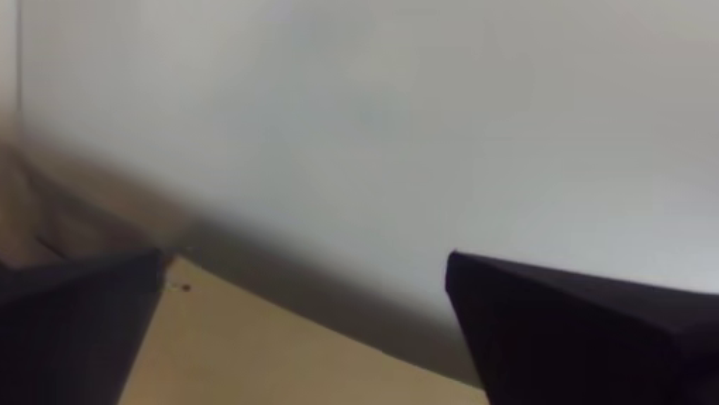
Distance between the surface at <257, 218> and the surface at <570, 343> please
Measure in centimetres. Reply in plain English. Roughly 48.1cm in a straight line.
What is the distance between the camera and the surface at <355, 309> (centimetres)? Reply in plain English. Somewhere near 56.8cm.
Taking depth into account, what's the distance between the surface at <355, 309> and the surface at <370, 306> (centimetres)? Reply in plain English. 1.9cm or so.
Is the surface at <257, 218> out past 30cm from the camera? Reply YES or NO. YES
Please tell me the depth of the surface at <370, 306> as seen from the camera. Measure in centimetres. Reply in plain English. About 56.0cm from the camera.
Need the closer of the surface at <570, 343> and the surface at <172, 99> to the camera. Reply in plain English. The nearer one is the surface at <570, 343>.
